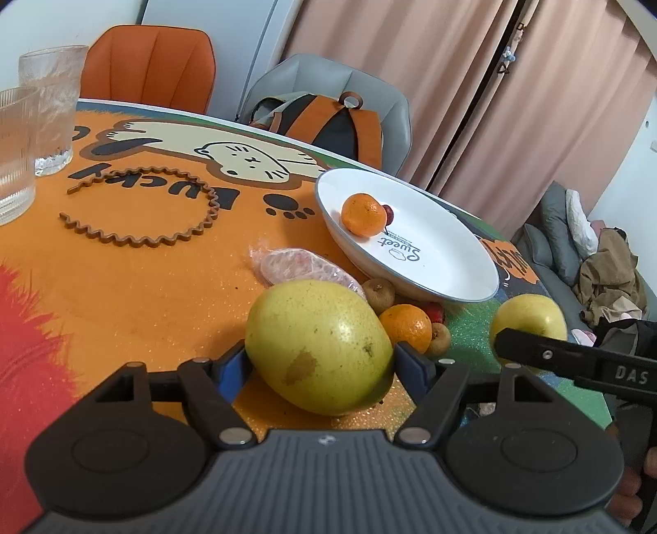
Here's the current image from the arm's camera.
Of pixel x=402, y=112 and pixel x=308, y=371, the more distant from the viewpoint is pixel x=402, y=112.
In camera coordinates, pixel x=338, y=318 has a depth of 121 millimetres.
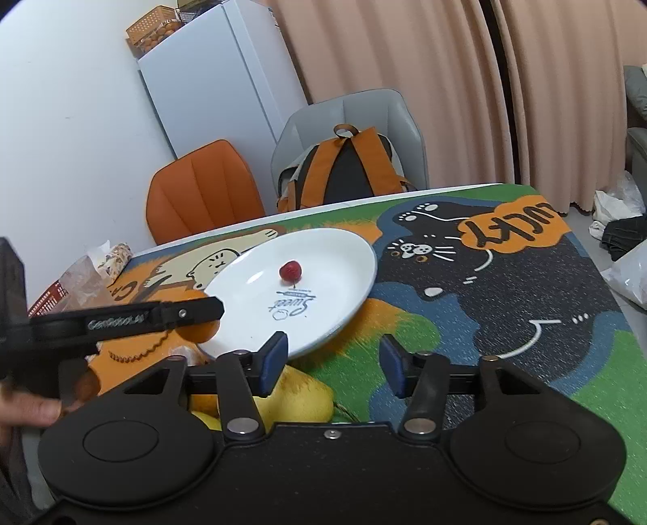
Of pixel x=182, y=129 and pixel x=214, y=477, the more distant from the viewpoint is pixel x=182, y=129.
In camera coordinates, pixel x=528, y=137 has a depth of 1191 millimetres.
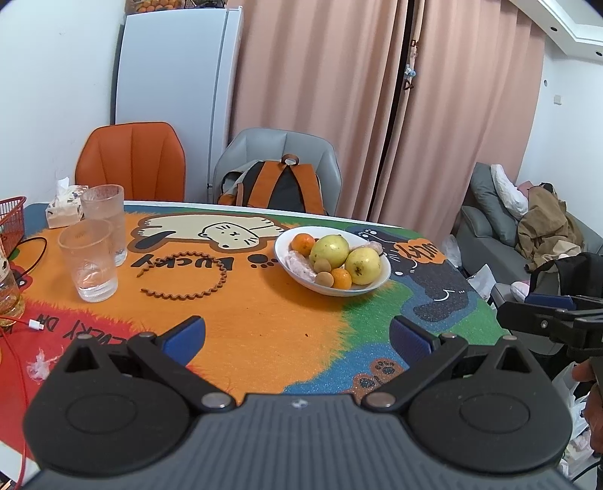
Of pixel x=536, y=252 and pixel x=258, y=266, the more distant from the viewpoint is pixel x=536, y=252.
In camera coordinates, pixel x=515, y=138 has a depth of 1754 millimetres.
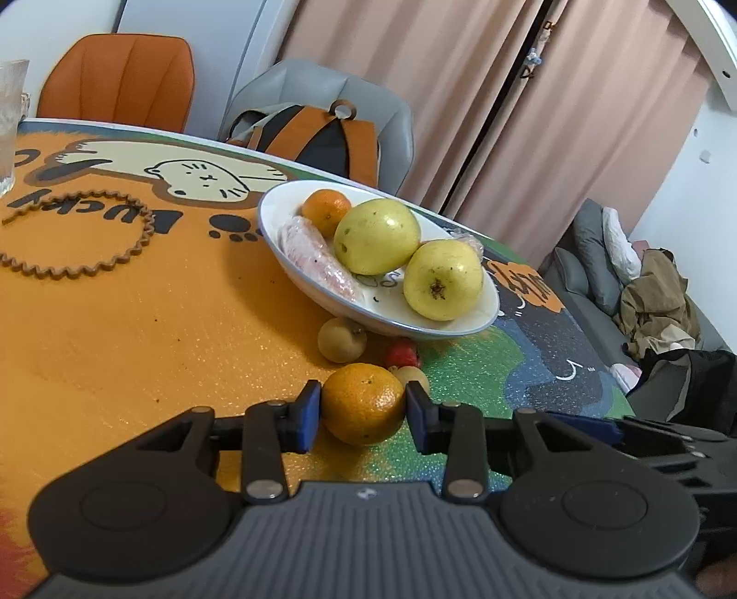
Of pixel x=496, y=115 and pixel x=342, y=109, the more distant from the viewpoint is pixel x=496, y=115.
In camera coordinates, pixel x=390, y=126 has a depth of 754 millimetres.
